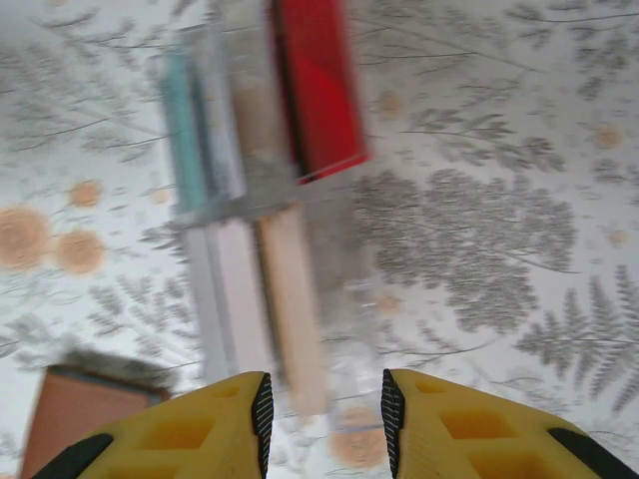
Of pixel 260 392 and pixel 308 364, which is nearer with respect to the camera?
pixel 260 392

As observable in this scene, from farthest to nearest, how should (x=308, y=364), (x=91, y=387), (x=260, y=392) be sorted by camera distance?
(x=91, y=387) > (x=308, y=364) > (x=260, y=392)

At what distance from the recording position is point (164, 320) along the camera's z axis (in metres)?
0.254

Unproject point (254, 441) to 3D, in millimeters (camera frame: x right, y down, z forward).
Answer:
(-13, 39, 74)

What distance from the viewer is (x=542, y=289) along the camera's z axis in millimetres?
256

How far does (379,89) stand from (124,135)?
169mm

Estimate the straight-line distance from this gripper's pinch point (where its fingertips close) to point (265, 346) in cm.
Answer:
9.0

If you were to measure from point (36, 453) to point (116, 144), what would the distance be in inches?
7.91

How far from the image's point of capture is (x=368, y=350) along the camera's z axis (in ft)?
0.840

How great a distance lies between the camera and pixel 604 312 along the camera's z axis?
0.257 meters

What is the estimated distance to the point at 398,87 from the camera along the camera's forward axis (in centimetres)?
25.3

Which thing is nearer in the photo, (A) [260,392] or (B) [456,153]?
(A) [260,392]

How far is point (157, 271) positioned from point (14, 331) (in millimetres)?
103

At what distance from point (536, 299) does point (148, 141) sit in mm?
276

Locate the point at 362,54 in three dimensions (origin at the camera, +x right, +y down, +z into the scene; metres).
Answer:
(0.026, -0.120, 0.253)

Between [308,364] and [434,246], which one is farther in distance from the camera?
[434,246]

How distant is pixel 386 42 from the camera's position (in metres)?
0.253

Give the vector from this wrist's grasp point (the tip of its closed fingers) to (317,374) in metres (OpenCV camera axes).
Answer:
(-0.003, 0.019, 0.065)

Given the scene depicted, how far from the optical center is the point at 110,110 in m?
0.252

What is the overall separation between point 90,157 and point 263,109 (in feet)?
0.384

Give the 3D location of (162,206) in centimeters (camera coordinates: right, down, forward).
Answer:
(-10.4, -2.2, 25.3)

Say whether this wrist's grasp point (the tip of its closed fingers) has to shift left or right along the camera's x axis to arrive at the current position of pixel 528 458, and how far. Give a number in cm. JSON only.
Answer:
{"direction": "right", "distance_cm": 3.0}

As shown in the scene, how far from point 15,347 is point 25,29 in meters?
0.208

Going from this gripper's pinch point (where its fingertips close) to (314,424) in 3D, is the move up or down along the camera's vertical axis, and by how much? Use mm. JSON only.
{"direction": "down", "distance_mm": 87}

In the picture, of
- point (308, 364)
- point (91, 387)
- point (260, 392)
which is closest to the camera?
point (260, 392)

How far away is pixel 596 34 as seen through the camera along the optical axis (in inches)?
9.99

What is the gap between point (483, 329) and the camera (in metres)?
0.256
